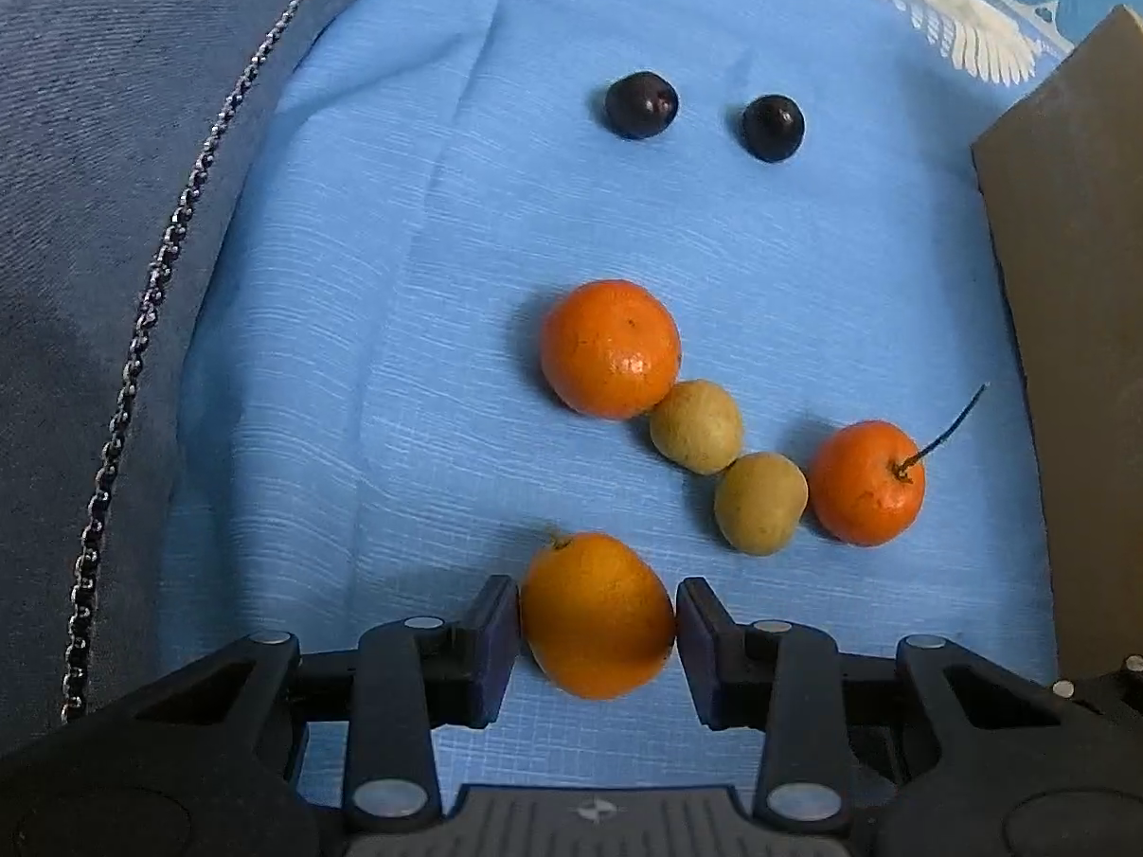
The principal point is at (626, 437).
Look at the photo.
> Hey, could you tell me where the mandarin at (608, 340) sits relative to the gripper camera? Give me x, y, z in cm, with the axes defined as x forward, y right, z down.
(18.2, 0.2, -2.2)
